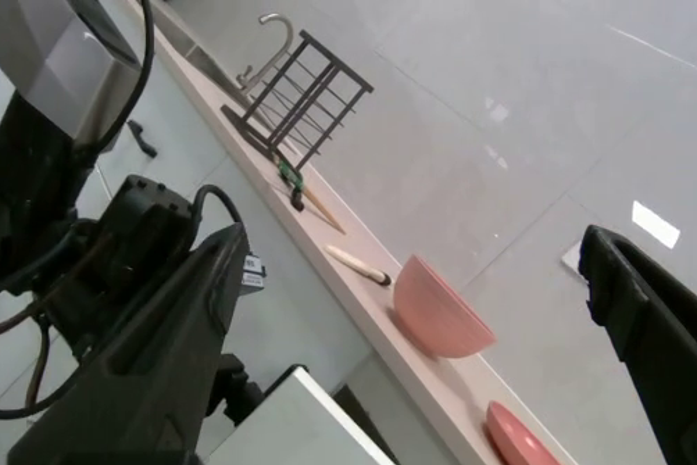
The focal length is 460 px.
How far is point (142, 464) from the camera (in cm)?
6.0
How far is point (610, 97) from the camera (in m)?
1.09
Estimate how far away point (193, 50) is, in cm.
152.6
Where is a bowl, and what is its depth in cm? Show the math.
Position in the image: (438, 318)
Edge pixels: (396, 279), (471, 355)
Span in the image = √((471 - 396)² + (355 - 279)²) = 107 px
Actual span ≈ 12.8 cm
Depth = focal length × actual span / span in the image = 460 × 12.8 / 107 = 55.0 cm
